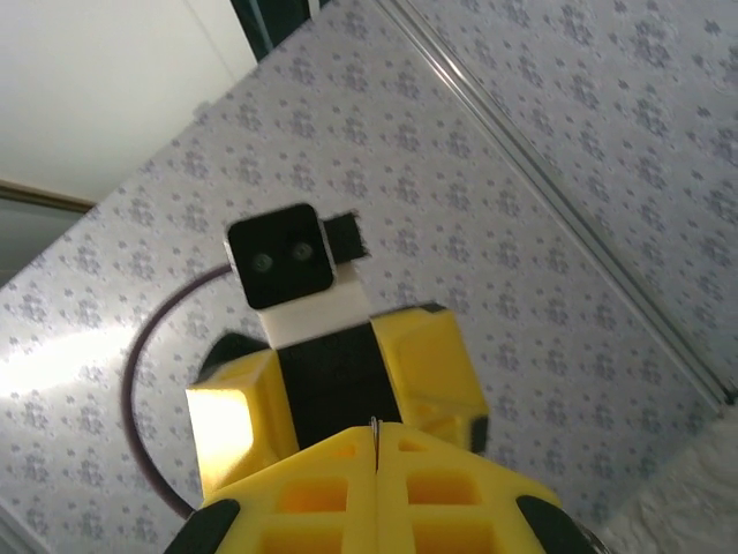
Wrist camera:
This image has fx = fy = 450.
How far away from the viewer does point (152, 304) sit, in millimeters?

Point (152, 304) sits about 728 millimeters away.

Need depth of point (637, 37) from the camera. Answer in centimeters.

About 43.3 centimeters.

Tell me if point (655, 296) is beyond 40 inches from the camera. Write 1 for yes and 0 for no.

0

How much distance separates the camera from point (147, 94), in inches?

Looks like 95.0 inches.

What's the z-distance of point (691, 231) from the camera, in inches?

About 22.4 inches from the camera.

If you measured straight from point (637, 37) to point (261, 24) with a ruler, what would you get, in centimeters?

It's about 296.7 centimeters.

